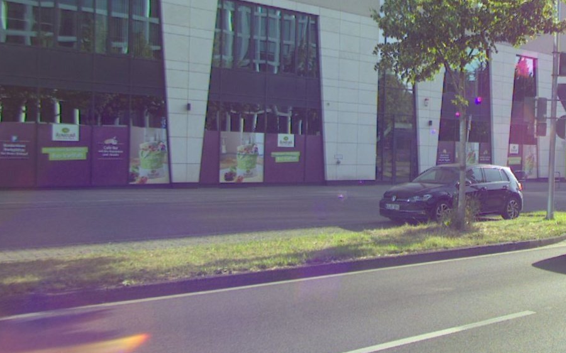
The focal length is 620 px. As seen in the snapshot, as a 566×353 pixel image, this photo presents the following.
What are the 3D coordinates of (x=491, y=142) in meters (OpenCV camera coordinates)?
(11.00, -1.71, 31.81)

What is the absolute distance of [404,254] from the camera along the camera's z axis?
924 centimetres

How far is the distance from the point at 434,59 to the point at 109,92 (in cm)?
1230

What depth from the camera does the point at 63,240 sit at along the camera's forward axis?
39.3 feet

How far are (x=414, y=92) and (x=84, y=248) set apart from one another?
822 inches

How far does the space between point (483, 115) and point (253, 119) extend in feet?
44.6

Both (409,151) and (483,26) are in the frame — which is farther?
(409,151)

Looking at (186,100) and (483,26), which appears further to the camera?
(186,100)

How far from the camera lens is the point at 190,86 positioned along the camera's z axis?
2291cm

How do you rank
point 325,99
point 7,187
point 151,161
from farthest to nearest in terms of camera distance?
point 325,99 > point 151,161 > point 7,187

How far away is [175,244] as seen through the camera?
37.3 feet

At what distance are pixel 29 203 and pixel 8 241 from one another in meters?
5.55

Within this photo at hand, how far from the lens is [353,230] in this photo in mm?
12782

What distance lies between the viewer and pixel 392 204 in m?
14.6

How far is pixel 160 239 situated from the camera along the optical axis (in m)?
11.9

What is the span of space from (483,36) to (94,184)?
47.2 feet

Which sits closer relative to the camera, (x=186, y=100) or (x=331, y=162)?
(x=186, y=100)

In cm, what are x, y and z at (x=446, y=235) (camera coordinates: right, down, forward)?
(298, 103, 1111)

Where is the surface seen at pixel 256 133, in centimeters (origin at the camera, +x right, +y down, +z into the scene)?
(-94, -161, 2454)

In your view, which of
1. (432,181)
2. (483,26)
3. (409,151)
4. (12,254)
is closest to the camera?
(12,254)

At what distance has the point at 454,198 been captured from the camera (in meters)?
12.0

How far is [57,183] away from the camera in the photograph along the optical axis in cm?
2099

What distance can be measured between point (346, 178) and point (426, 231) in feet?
49.5
